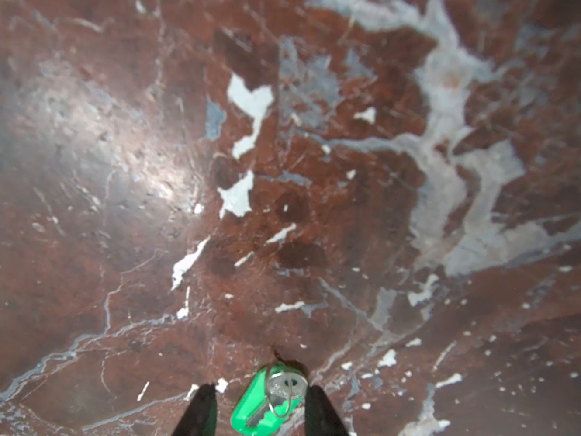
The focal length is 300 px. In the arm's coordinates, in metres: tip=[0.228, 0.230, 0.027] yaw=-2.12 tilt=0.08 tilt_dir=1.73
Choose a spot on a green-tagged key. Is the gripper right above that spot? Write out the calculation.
Green-tagged key: pixel (257, 421)
Spot straight below the gripper: (256, 344)
Offset right in the image ≈ 0.001 m
Offset up in the image ≈ -0.044 m
Image right, in the arm's axes = (cos(yaw), sin(yaw)) = (cos(-2.12), sin(-2.12)) = (-0.522, -0.853)
Image up, in the arm's axes = (-sin(yaw), cos(yaw)) = (0.853, -0.522)
Move = offset right * image right + offset up * image up = 0.001 * (-0.522, -0.853) + (-0.044) * (0.853, -0.522) = (-0.038, 0.022) m
Goal = tip + move = (0.228, 0.230) + (-0.038, 0.022) = (0.190, 0.252) m
Distance to move = sqrt((-0.038)^2 + 0.022^2) = 0.044 m
Lined up (within 0.02 m)? 0.044 >= 0.02, so no
